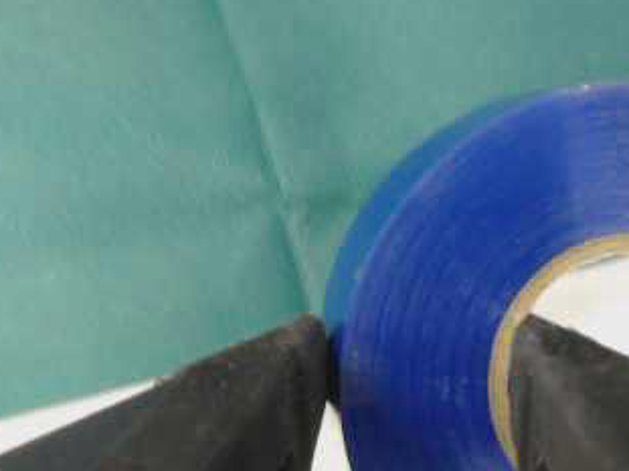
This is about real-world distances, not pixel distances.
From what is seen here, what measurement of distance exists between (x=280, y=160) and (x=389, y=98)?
0.027m

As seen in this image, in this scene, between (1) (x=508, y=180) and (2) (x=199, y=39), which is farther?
(2) (x=199, y=39)

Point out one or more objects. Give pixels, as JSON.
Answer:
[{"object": "blue tape", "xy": [623, 338]}]

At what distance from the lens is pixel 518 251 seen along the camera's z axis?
0.137 meters

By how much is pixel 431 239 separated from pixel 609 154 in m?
0.021

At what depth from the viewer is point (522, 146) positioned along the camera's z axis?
0.446ft

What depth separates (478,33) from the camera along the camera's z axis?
0.902 ft

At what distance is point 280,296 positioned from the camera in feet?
0.828

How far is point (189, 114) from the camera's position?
0.260 m

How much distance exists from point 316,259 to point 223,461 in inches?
6.06

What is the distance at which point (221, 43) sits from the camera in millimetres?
266

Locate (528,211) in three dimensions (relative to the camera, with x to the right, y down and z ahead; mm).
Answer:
(22, -3, 137)

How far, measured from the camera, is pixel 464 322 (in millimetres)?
138

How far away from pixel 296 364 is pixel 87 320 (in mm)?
124

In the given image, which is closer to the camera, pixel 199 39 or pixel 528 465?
pixel 528 465

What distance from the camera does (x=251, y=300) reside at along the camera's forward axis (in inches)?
9.90

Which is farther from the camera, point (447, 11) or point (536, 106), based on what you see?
point (447, 11)

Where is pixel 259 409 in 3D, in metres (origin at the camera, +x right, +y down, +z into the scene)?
(-0.005, 0.015, 0.114)
